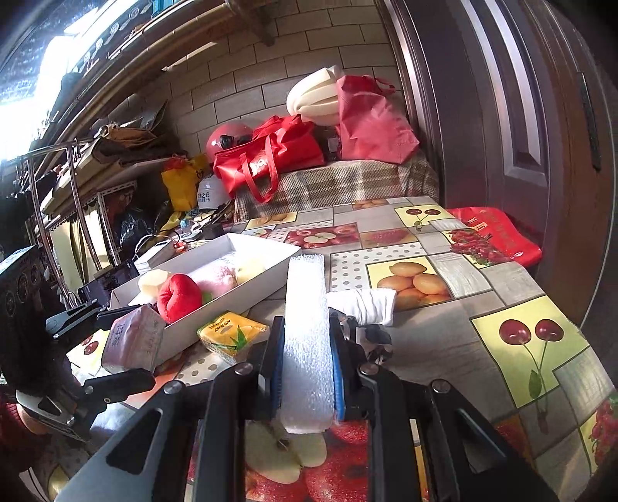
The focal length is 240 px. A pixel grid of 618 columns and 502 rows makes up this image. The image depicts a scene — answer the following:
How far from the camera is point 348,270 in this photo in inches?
14.12

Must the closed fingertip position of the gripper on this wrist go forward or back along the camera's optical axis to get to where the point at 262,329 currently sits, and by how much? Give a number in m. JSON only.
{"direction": "forward", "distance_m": 0.102}

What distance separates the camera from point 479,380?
0.14 m

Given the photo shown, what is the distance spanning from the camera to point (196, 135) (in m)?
1.07

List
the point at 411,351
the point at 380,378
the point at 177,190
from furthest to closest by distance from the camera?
1. the point at 177,190
2. the point at 411,351
3. the point at 380,378

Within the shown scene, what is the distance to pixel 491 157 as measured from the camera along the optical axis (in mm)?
554

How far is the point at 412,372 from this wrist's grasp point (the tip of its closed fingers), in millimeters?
116

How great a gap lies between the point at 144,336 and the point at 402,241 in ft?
1.31

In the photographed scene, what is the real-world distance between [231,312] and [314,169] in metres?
0.63

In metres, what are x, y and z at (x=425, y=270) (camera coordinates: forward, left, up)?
(0.307, -0.168, -0.012)

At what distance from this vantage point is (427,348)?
193mm

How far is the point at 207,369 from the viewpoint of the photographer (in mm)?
221

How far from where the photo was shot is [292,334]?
105mm

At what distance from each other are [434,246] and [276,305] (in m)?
0.27

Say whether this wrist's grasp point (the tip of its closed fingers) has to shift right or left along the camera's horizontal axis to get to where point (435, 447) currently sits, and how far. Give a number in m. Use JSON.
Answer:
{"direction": "right", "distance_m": 0.036}

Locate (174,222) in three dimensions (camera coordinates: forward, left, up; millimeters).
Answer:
(972, 610, 182)

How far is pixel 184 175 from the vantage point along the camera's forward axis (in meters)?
0.93

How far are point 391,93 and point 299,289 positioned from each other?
102.6 cm

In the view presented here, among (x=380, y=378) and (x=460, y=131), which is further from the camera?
(x=460, y=131)

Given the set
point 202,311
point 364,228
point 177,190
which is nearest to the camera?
point 202,311

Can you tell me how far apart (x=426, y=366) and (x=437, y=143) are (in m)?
0.76

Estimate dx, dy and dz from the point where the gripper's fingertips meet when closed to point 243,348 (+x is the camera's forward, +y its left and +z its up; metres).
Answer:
(0.079, 0.060, -0.044)

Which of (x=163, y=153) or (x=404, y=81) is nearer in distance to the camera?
(x=404, y=81)

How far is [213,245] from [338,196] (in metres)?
0.46

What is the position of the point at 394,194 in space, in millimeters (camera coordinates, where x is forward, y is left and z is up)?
(702, -282, 216)

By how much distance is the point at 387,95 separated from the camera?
29.76 inches

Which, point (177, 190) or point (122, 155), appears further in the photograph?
point (177, 190)
